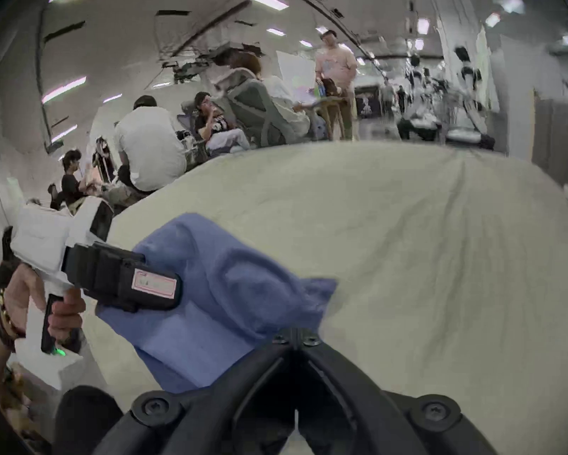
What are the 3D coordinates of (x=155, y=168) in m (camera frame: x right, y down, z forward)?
(-0.869, -0.401, 1.156)

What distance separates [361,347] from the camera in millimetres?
159

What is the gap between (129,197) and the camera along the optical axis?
1597 millimetres

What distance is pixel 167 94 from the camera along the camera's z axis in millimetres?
5079

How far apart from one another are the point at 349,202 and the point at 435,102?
3.848 m

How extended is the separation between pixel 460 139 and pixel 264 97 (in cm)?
250.0

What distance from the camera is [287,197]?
0.484m

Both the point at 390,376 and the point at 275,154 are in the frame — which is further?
the point at 275,154

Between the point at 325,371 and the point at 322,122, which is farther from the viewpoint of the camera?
the point at 322,122

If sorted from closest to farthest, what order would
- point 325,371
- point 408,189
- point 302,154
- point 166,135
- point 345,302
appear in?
point 325,371 < point 345,302 < point 408,189 < point 302,154 < point 166,135

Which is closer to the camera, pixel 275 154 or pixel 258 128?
pixel 275 154

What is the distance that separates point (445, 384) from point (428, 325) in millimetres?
66

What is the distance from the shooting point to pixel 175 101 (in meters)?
5.270

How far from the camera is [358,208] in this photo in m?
0.373

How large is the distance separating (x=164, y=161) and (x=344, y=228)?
134.1 centimetres

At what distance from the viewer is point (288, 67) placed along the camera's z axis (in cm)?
517.7

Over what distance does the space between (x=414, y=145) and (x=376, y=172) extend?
42.7cm

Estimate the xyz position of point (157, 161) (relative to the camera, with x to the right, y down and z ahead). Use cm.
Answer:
(-86.2, -44.7, 115.4)

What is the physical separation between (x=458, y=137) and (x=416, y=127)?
1.041 metres

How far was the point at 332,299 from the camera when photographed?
0.712 feet

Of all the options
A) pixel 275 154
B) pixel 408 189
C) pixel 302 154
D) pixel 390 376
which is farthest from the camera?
pixel 275 154

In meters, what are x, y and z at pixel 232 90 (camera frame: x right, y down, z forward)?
(-0.321, -0.818, 1.006)

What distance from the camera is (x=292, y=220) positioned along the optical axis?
1.263 feet
